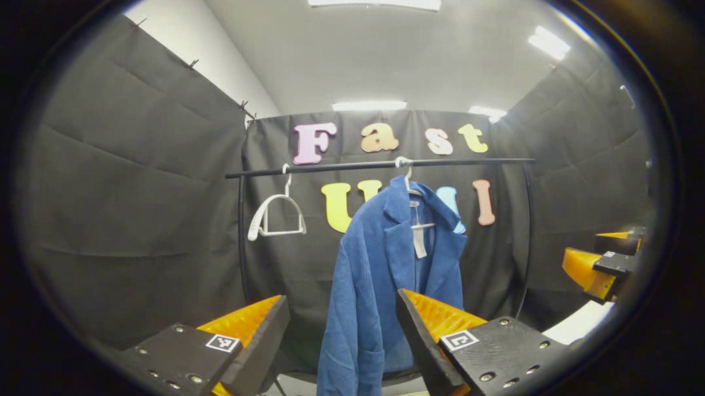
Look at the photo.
Which lies at a shorter distance from the camera: the thin black rail at x=375, y=165 or pixel x=260, y=84?
thin black rail at x=375, y=165
Between pixel x=474, y=269 and pixel x=373, y=226, which is further from where the shot was taken?
pixel x=474, y=269
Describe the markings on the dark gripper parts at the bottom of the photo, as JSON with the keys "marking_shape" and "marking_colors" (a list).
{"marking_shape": "square", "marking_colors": ["black", "white"]}
whats closer to the camera pixel x=459, y=114 or the blue corduroy jacket at x=383, y=292
blue corduroy jacket at x=383, y=292
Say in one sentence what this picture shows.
The picture shows a gripper facing a clothes rack with a blue jacket and an empty white hanger, in front of dark fabric decorated with colorful letters.
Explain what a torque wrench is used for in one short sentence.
A torque wrench is used to tighten a bolt or nut to a set torque.
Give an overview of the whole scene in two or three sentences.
A blue jacket hangs from a black clothes rack, with an empty white hanger to its left. Colorful letters are fixed to the dark fabric behind the rack, and bright lights shine from the ceiling. Black and orange gripper fingers reach in from the bottom of the wide-angle view.
